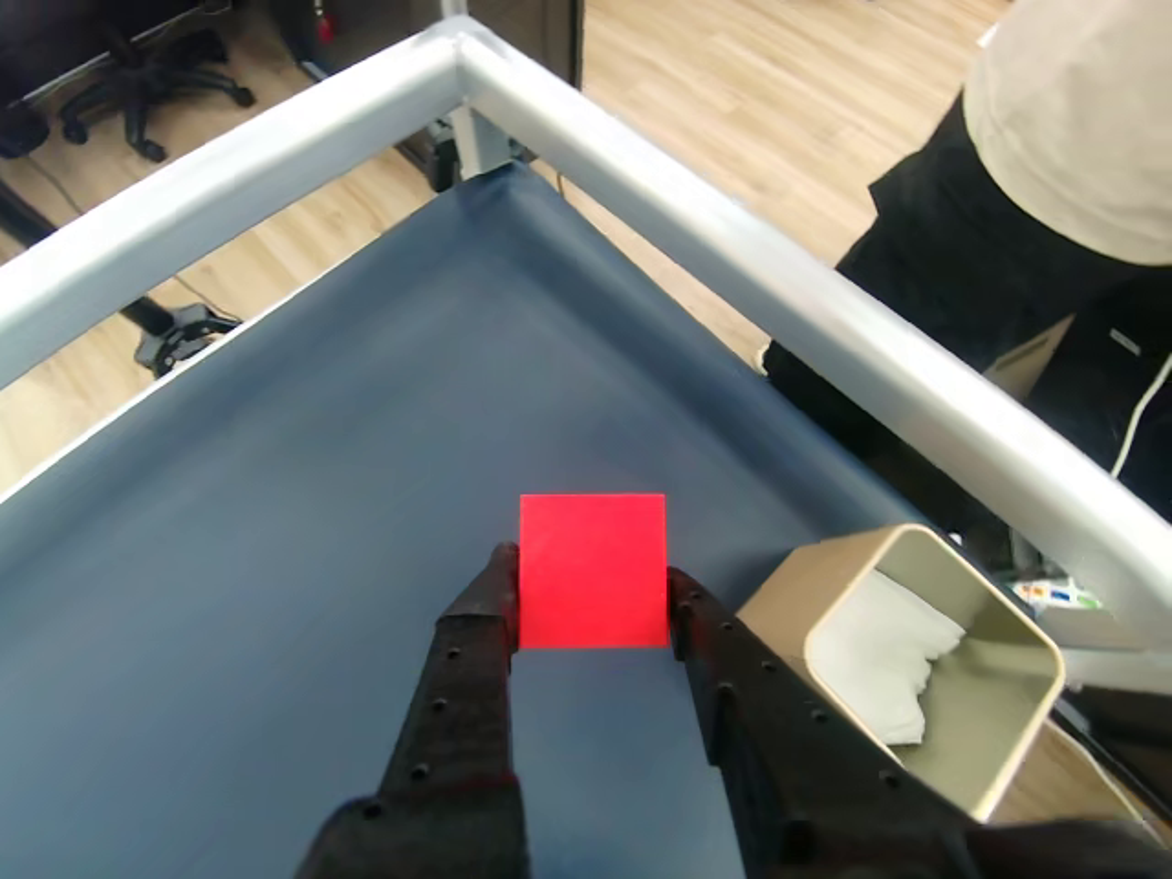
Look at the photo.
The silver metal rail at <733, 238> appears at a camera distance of 20.9 cm.
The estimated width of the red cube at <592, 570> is 3.9 cm.
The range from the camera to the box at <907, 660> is 20.8 cm.
